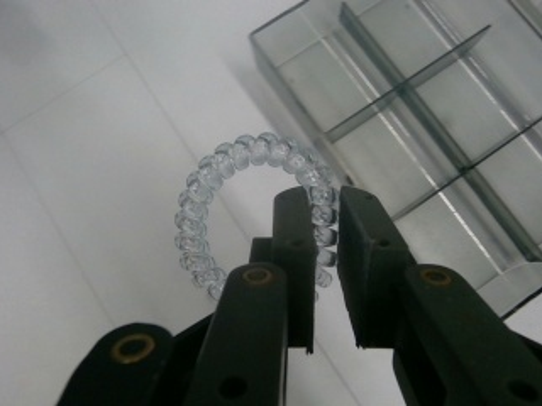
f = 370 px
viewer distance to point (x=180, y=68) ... 23.7 centimeters
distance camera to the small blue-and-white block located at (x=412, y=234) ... not found
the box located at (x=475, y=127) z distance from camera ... 21.5 centimeters
